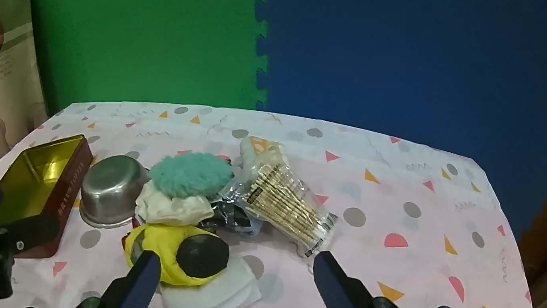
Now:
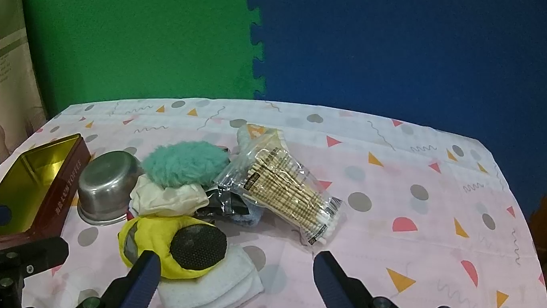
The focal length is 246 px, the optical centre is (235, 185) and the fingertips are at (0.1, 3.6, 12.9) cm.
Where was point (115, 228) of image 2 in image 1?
[118, 232]
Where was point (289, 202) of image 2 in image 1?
[289, 216]
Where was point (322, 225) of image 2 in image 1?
[318, 239]
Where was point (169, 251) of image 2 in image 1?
[175, 260]
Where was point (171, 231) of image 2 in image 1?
[177, 240]
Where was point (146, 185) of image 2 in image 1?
[153, 194]
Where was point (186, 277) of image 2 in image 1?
[190, 284]
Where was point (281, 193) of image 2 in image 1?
[281, 207]
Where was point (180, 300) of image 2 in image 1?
[183, 305]
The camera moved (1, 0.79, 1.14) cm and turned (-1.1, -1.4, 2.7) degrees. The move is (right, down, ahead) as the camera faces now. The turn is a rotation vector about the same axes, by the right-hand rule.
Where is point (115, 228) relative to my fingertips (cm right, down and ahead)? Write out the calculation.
Same point in image 1: (118, 232)
Lens distortion: significant, but it mostly cancels in the depth
Without the rotation = (118, 232) rotated by (1.1, 1.4, -2.7) degrees = (128, 232)
Disparity in x = 128 − 115 = 13 px
Pixels from centre = 128 − 235 = -107 px
Depth = (focal length × move right − pixels from centre × move ahead) / disparity = (246 × 1 − (-107) × 1.14) / 13 = (246 − (-121.98)) / 13 = 367.98 / 13 = 28.3 cm
Right of the camera ≈ -15.2 cm
Down from the camera ≈ 5.5 cm
Offset = (right, down, depth) − fingertips = (-15.2, 5.5, 28.3) − (0.1, 3.6, 12.9) = (-15.3, 1.9, 15.4) cm
Would closing now pinch that exact spot? no
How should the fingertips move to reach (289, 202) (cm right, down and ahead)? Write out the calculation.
Same point in image 1: (289, 216)
Lens distortion: small
Without the rotation = (289, 216) rotated by (1.1, 1.4, -2.7) degrees = (297, 209)
Disparity in x = 297 − 289 = 8 px, too small to triangulate
Estimated depth ≈ 22.6 cm
Right of the camera = (x − centre x) × depth / focal length = (289 − 235) × 22.6 / 246 = 5.0 cm
Down from the camera = (y − centre y) × depth / focal length = (202 − 185) × 22.6 / 246 = 1.6 cm
Offset = (right, down, depth) − fingertips = (5.0, 1.6, 22.6) − (0.1, 3.6, 12.9) = (4.9, -2.0, 9.7) cm
Would closing now pinch that exact spot? no
